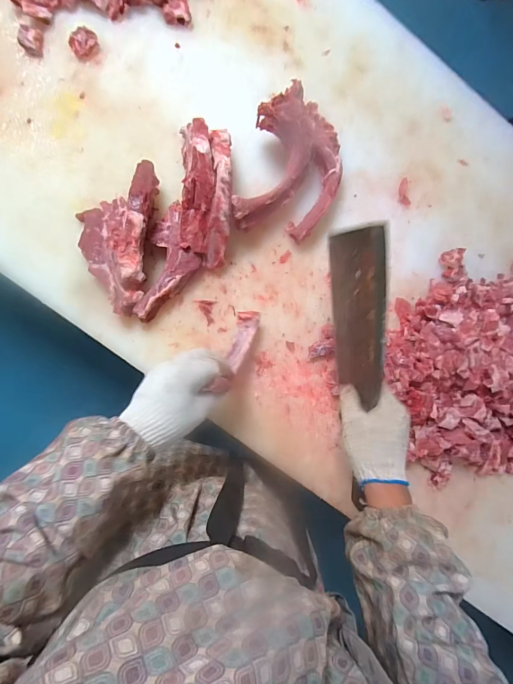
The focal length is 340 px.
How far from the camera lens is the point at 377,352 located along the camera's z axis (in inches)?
15.99

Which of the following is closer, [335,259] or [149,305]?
[335,259]

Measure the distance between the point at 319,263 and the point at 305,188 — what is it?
130 millimetres

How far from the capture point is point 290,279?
60.5 centimetres

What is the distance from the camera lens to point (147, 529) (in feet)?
1.32

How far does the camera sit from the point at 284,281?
0.60 meters

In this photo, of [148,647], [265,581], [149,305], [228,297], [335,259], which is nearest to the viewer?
[148,647]

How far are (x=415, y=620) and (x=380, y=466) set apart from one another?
141mm

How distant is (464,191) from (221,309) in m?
0.53

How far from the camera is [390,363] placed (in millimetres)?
605

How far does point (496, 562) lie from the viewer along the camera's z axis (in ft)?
2.12

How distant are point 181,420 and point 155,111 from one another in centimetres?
50.7

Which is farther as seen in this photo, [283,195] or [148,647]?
[283,195]

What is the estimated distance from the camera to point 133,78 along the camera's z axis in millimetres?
563

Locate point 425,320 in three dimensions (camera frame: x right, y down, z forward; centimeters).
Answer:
(30.7, -3.8, 62.1)

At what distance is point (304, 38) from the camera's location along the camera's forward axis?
24.23 inches

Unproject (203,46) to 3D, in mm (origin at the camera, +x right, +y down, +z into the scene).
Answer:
(-91, -502, 580)

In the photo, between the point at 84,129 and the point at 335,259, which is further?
the point at 84,129

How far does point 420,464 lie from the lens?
0.63m

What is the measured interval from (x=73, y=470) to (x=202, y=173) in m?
0.42

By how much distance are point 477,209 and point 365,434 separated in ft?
1.79

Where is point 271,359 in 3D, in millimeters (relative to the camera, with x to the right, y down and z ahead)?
(26, 32, 598)

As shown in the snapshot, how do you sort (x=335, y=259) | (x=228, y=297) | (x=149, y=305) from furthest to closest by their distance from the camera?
1. (x=228, y=297)
2. (x=149, y=305)
3. (x=335, y=259)
